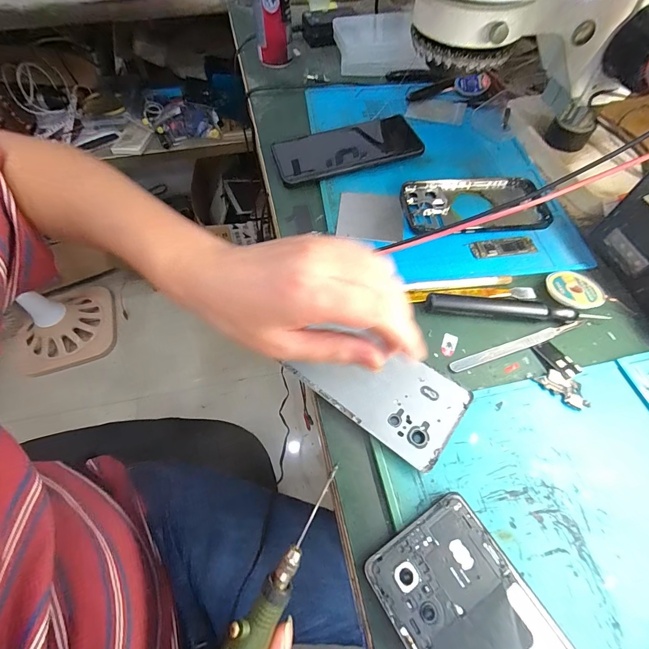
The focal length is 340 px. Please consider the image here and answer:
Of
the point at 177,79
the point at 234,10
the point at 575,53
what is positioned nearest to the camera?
the point at 575,53

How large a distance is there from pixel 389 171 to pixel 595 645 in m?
0.409

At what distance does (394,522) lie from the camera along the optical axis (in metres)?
0.213

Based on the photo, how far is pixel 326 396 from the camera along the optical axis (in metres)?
0.251

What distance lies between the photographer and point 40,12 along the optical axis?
1.864 ft

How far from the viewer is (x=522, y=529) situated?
0.212 metres

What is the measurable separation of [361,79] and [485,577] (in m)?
0.589

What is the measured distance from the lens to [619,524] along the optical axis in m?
0.213

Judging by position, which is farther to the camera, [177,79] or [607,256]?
[177,79]

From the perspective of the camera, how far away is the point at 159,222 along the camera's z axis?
0.234 metres

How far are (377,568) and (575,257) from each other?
0.322 meters

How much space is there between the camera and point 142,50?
3.141ft

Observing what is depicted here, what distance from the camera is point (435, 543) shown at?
19.9cm

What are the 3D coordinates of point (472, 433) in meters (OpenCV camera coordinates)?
(0.106, 0.078, 0.241)

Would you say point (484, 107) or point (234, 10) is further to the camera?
point (234, 10)

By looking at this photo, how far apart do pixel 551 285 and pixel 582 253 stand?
0.067m

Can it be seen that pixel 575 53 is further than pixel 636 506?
Yes

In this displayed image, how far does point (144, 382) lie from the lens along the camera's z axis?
43.07 inches

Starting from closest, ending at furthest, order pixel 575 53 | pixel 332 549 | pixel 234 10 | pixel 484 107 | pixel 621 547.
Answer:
pixel 621 547 < pixel 575 53 < pixel 332 549 < pixel 484 107 < pixel 234 10

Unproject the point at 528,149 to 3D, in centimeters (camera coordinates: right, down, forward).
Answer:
(24.8, -21.2, 40.7)

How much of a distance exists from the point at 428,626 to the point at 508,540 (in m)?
0.071

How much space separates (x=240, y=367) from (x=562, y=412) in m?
0.964

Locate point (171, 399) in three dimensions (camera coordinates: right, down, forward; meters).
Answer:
(-0.485, 0.238, 1.068)
